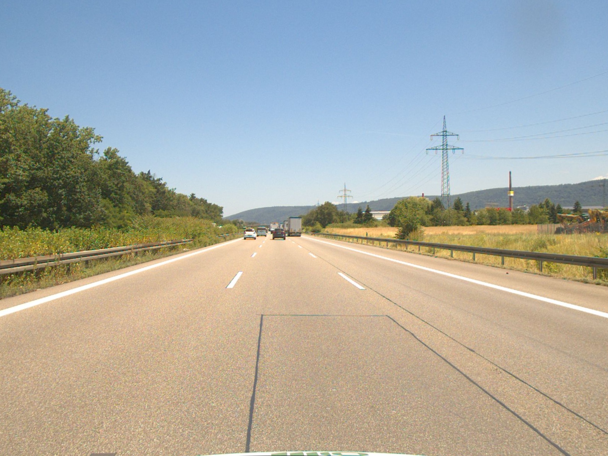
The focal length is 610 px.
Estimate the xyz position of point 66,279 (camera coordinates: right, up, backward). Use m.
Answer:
(-6.66, -1.37, -17.05)

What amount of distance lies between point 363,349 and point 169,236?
30696 millimetres

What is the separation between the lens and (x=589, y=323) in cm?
1041

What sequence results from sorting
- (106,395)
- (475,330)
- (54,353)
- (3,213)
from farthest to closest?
1. (3,213)
2. (475,330)
3. (54,353)
4. (106,395)

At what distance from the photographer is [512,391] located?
19.5 feet

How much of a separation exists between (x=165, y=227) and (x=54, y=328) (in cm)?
3032

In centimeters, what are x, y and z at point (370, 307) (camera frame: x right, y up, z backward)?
(131, -150, -1223)

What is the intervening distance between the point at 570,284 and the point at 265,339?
39.7ft

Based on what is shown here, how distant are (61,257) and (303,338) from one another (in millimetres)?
10756

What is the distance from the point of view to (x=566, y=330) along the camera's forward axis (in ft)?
31.6

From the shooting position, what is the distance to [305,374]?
21.4 ft

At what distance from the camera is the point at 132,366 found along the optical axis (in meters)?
6.76

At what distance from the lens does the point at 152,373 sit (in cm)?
651

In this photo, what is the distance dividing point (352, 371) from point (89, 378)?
2.76m

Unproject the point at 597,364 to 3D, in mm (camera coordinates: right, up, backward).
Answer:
(3393, -1509, -7198)

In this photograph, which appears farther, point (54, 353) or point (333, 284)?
point (333, 284)

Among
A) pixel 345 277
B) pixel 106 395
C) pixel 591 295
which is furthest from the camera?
pixel 345 277

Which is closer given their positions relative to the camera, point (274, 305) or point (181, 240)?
point (274, 305)

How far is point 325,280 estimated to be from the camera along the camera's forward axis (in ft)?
60.4

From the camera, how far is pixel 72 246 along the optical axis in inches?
761

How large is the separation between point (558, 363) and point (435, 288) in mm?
9017

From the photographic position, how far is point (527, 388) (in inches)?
240

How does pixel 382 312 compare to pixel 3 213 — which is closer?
pixel 382 312
